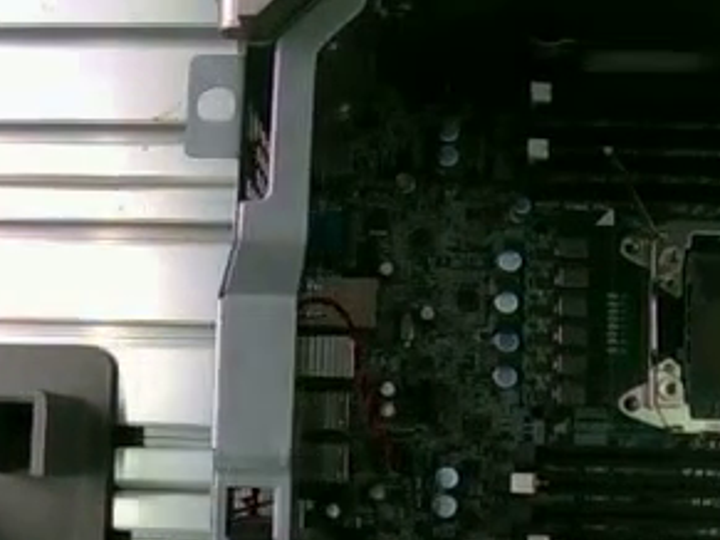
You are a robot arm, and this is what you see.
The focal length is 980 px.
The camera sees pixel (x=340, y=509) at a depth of 336 mm.
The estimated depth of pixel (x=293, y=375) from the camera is 201 mm.
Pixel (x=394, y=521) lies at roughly 338 mm from the camera.
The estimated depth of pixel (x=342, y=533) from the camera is 337 mm.
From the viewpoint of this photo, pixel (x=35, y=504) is 360 mm away.
